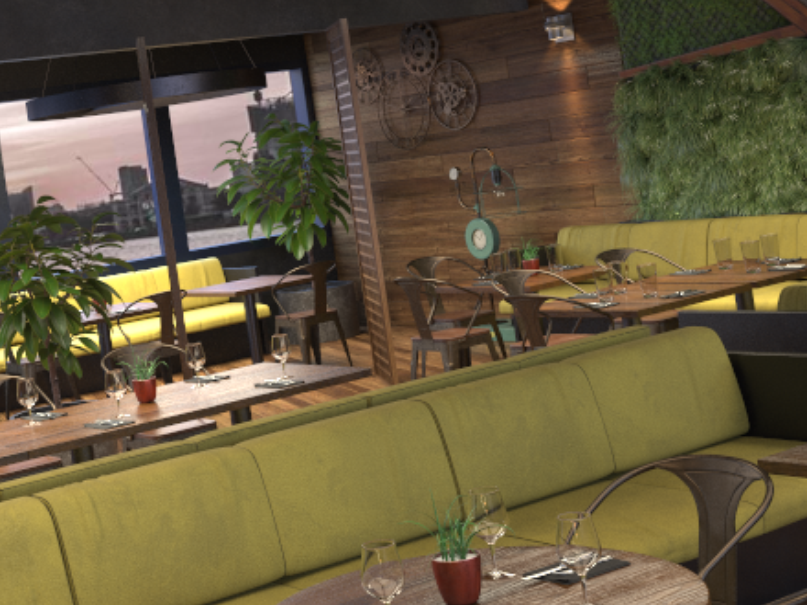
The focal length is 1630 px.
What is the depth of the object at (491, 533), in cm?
387.8
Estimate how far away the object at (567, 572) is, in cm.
381.9
